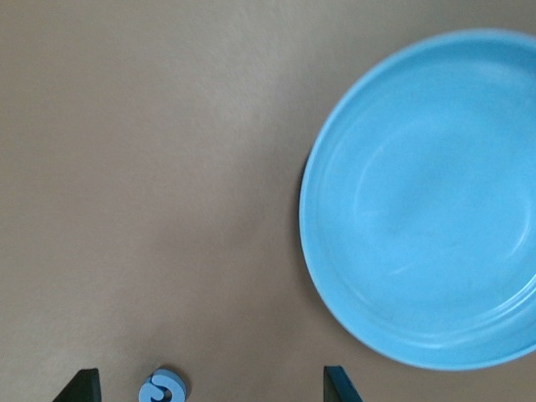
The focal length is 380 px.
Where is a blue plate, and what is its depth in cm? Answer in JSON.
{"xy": [440, 205], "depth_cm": 24.4}
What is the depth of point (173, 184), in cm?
24.8
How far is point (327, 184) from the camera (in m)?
0.239
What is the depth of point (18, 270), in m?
0.258
